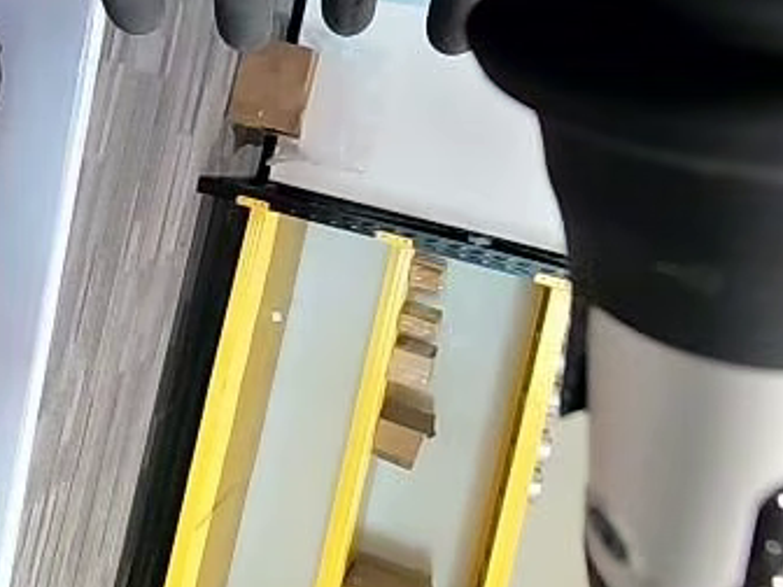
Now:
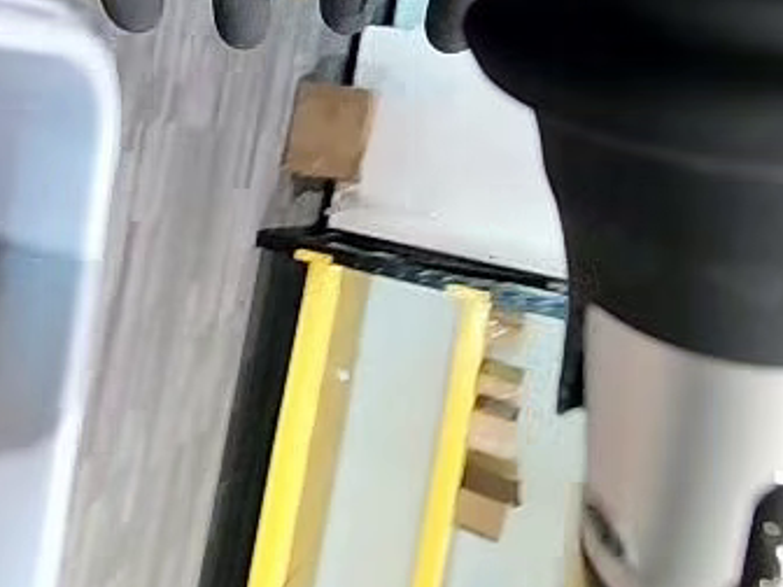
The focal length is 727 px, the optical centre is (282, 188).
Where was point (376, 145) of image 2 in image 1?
[315, 101]
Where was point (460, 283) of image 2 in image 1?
[387, 229]
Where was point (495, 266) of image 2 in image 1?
[422, 220]
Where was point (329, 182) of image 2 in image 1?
[270, 135]
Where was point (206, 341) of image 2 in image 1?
[148, 275]
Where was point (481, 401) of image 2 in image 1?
[402, 340]
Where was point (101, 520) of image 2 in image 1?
[44, 435]
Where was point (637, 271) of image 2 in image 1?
on the gripper
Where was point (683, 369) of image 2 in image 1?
on the gripper
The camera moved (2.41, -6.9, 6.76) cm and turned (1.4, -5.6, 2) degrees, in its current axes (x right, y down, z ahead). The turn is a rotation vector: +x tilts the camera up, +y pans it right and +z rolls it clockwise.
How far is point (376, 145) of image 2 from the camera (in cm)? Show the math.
Match in image 1: (315, 101)
Lens distortion: small
Without the rotation = (315, 101) rotated by (-1.4, 5.6, -2) degrees = (384, 116)
Shift in y = 116 - 145 = -29 px
Pixels from centre = 116 - 188 = -72 px
Depth = (focal length * move down - pixels from centre * move ahead) / shift = (727 * (-6.9) - (-72) * 6.76) / (-29) = (-5016.3 - (-486.72)) / (-29) = -4529.58 / (-29) = 156.2 cm
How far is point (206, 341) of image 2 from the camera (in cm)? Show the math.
Match in image 1: (148, 275)
Lens distortion: small
Without the rotation = (148, 275) rotated by (-1.4, 5.6, -2) degrees = (223, 295)
Shift in y = 295 - 341 = -46 px
Pixels from centre = 295 - 188 = 107 px
Depth = (focal length * move down - pixels from centre * move ahead) / shift = (727 * (-6.9) - 107 * 6.76) / (-46) = (-5016.3 - 723.32) / (-46) = -5739.62 / (-46) = 124.8 cm
